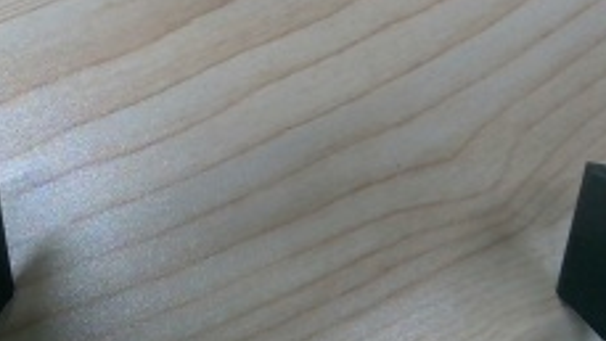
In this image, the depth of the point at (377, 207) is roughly 0.079 m.
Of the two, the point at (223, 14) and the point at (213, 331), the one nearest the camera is the point at (213, 331).
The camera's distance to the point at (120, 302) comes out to 0.069 m.
